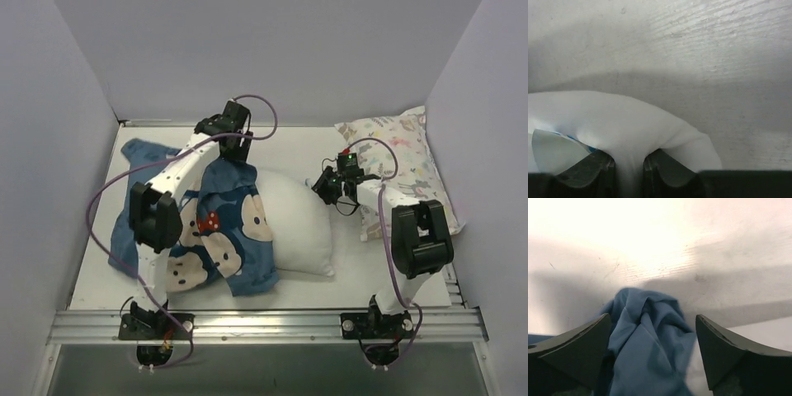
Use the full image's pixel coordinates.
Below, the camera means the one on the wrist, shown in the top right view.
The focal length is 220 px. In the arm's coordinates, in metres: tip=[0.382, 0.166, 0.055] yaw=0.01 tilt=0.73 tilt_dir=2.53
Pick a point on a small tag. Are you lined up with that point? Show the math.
Small tag: at (553, 150)
Where the gripper would land if lowered vertically: (661, 109)
Offset right in the picture ≈ -0.052 m
Offset up in the picture ≈ -0.021 m
Picture right, in the arm's axes = (cos(yaw), sin(yaw)) = (cos(0.01), sin(0.01)) = (1.000, 0.010)
Picture up, in the arm's axes = (-sin(yaw), cos(yaw)) = (-0.010, 1.000)
Move = offset right × picture right + offset up × picture up = -0.052 × (1.000, 0.010) + (-0.021) × (-0.010, 1.000) = (-0.052, -0.022) m
New position = tip + move = (0.382, 0.166) + (-0.052, -0.022) = (0.330, 0.144) m
Distance to move = √((-0.052)² + (-0.022)²) = 0.056 m
Lined up (within 0.02 m)? 0.056 ≥ 0.02, so no
